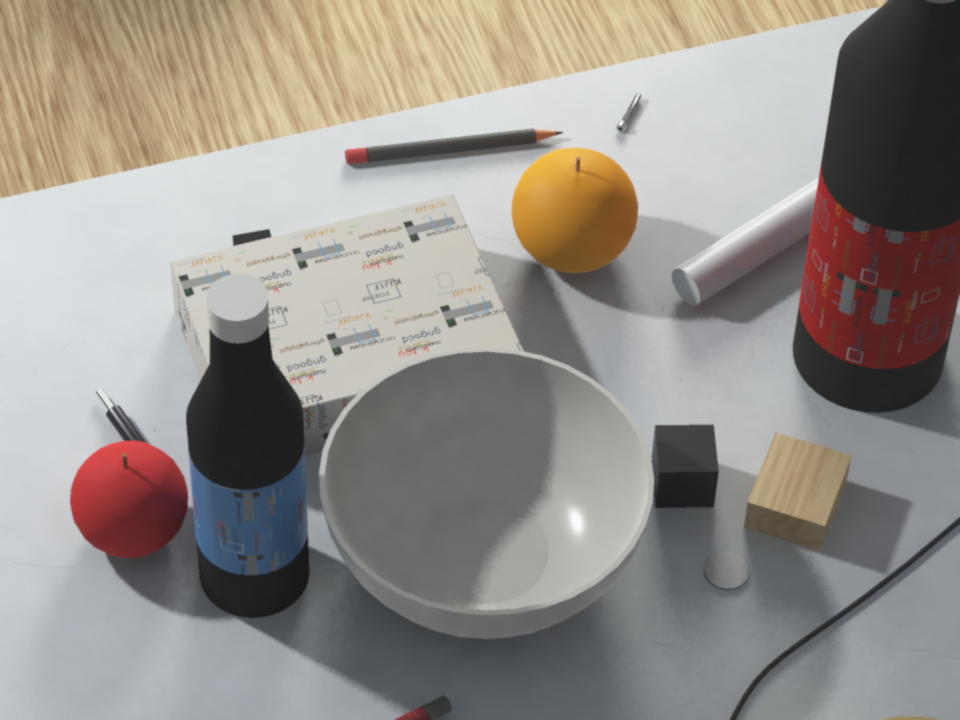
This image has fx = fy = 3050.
Depth check: which is nearer the camera, the bottle at x=247, y=461 or the bolt at x=626, y=117?
The bottle.
Work out how far the plug at x=120, y=419 is from the camera's viewpoint.
1.72 m.
How far are the bolt at x=626, y=117 and the bottle at x=247, y=461 from each other?
0.45 m.
Tell me how far into the scene the pen at x=447, y=145 sits, measured from the camera.
1.86 m.
Is the surface at x=859, y=52 nearer than 3 m to the camera or not?
Yep.
What is the distance between the camera and the surface at x=609, y=419?
1.66 m.
Could you estimate how far the surface at x=498, y=482 is from the camera?
1.70 m.
